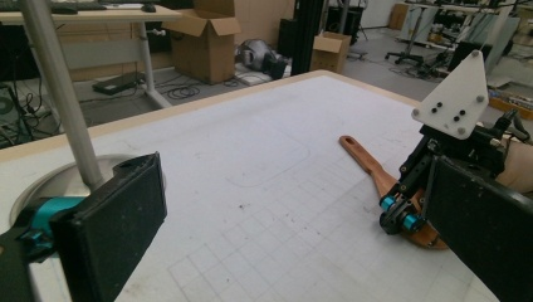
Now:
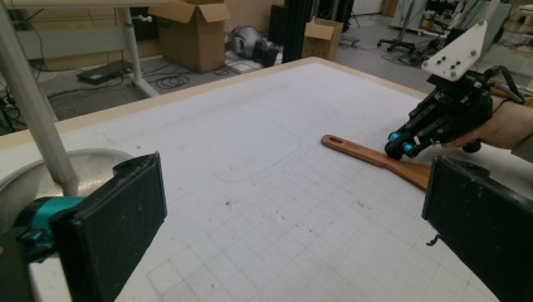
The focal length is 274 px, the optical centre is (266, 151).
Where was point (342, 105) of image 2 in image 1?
[349, 116]
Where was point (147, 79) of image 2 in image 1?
[159, 90]
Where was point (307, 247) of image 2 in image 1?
[315, 248]
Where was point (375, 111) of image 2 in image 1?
[381, 122]
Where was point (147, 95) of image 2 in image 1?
[159, 105]
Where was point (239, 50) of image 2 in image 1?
[248, 63]
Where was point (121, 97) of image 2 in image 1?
[134, 107]
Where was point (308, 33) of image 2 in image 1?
[316, 46]
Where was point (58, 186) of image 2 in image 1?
[87, 188]
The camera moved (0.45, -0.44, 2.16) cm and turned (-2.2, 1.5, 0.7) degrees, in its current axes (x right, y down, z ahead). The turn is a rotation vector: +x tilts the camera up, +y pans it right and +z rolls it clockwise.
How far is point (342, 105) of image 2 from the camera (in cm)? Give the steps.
In image 1: (349, 116)
Lens distortion: small
Corrected for the turn = (349, 116) rotated by (2.2, -1.5, -0.7) degrees = (341, 105)
Parallax in x = 341 − 342 = -1 px, too small to triangulate
Depth ≈ 51.9 cm
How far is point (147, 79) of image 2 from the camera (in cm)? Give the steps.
In image 1: (159, 90)
Lens distortion: small
Corrected for the turn = (159, 90) rotated by (2.2, -1.5, -0.7) degrees = (149, 80)
Parallax in x = 149 − 147 = 2 px, too small to triangulate
Depth ≈ 205.8 cm
